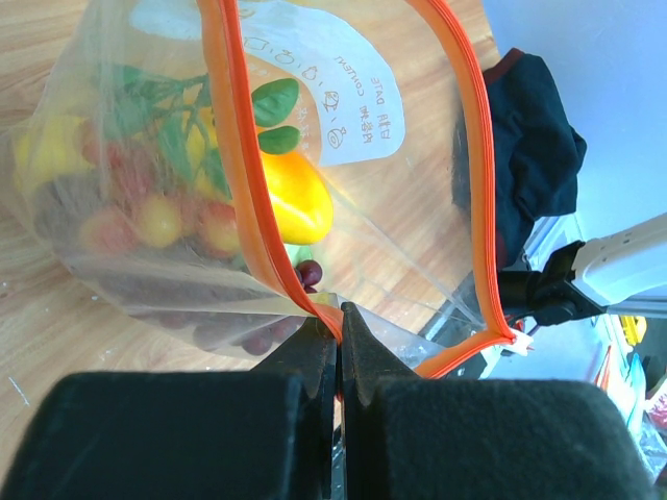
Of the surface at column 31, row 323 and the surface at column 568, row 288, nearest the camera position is the surface at column 31, row 323.
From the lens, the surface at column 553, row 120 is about 51 cm away.
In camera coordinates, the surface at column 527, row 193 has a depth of 54 cm.
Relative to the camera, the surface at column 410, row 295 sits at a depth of 49 cm.
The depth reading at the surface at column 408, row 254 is 49 cm.
